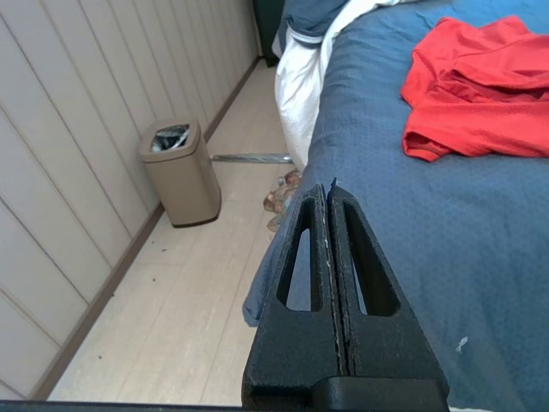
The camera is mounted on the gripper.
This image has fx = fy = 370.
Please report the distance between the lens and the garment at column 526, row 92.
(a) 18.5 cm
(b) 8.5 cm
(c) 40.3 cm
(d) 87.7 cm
(c) 40.3 cm
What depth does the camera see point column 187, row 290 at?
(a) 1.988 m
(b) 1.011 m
(b) 1.011 m
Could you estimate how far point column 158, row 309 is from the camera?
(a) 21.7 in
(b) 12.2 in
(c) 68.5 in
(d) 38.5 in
(d) 38.5 in
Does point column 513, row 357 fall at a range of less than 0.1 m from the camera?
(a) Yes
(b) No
(b) No
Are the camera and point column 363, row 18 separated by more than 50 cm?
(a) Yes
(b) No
(a) Yes
